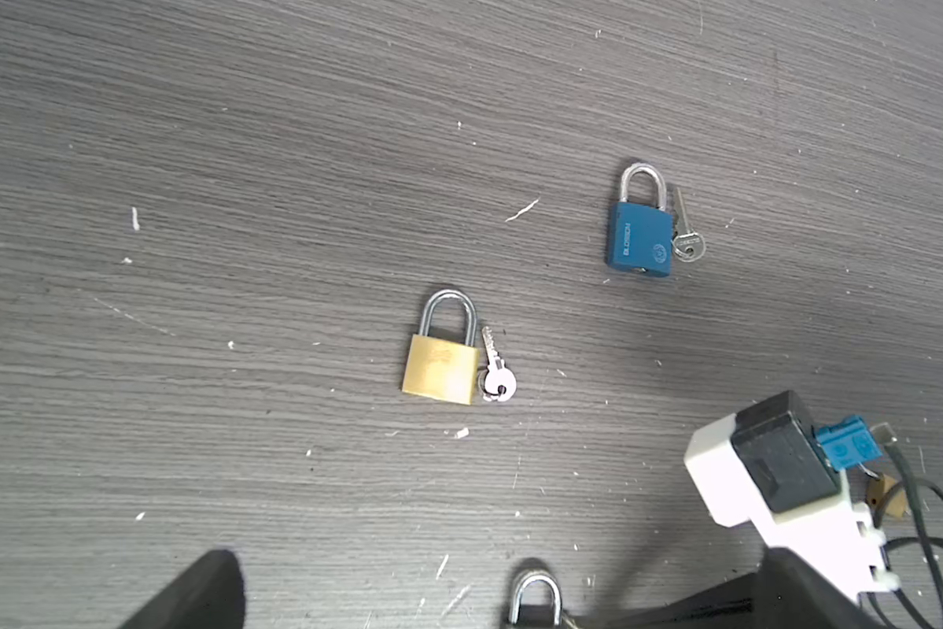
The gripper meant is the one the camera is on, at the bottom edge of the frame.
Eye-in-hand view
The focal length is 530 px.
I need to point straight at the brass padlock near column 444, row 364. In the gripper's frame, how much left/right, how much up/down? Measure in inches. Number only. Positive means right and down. [-0.8, 2.4]
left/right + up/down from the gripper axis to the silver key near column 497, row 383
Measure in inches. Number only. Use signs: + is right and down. [0.2, 3.1]
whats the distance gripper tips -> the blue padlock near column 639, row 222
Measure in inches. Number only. 9.4
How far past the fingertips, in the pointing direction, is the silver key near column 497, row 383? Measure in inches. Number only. 6.3
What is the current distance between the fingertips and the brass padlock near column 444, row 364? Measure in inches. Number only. 6.6
